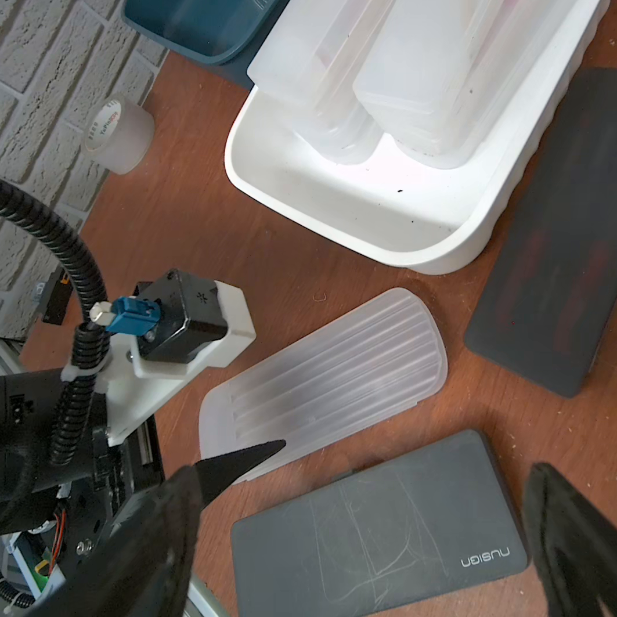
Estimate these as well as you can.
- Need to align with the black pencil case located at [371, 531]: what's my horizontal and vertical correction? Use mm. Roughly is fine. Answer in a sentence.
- Centering the claw on the black pencil case located at [371, 531] means moving it 3 millimetres right and 149 millimetres down.
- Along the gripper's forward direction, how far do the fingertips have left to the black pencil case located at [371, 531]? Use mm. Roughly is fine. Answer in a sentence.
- Only counting the approach direction, the black pencil case located at [371, 531] is forward of the fingertip plane by 80 millimetres.
